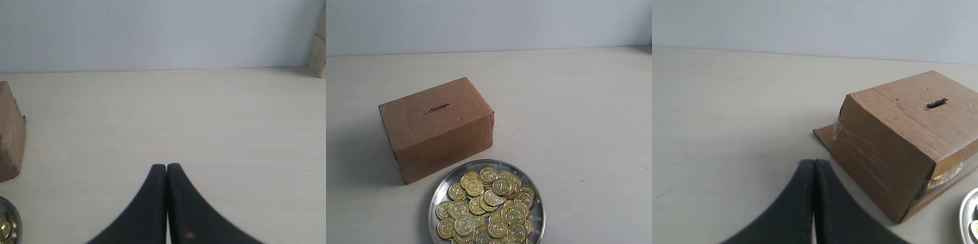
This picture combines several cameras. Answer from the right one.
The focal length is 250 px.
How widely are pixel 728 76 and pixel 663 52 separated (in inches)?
7.66

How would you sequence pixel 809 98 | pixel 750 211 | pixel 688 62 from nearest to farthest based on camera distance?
pixel 750 211 → pixel 809 98 → pixel 688 62

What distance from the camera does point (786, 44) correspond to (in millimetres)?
657

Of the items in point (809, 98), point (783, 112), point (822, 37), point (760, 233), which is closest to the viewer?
point (760, 233)

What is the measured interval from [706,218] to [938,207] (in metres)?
0.283

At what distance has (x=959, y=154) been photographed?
27.3cm

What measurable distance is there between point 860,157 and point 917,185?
0.265ft

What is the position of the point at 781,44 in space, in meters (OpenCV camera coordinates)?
(-0.085, -0.174, 0.656)

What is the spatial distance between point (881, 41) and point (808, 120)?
370mm

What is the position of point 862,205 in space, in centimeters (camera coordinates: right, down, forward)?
(6.0, 11.8, 31.6)

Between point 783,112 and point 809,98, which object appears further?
point 809,98

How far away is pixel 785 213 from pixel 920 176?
22.0 cm

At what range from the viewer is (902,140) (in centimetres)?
26.6

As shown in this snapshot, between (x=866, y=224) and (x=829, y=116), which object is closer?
(x=866, y=224)

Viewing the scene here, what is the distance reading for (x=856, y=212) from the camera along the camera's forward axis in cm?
7.4

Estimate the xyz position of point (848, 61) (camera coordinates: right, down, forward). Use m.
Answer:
(0.094, -0.137, 0.689)

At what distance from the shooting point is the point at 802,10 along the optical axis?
608 mm

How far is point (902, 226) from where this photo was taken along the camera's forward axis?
0.298m

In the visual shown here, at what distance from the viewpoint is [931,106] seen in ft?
1.068

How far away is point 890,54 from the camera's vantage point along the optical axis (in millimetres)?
715

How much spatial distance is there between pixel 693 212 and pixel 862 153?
20.8 cm

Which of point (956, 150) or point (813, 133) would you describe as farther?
point (813, 133)

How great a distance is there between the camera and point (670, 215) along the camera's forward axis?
27.9 centimetres
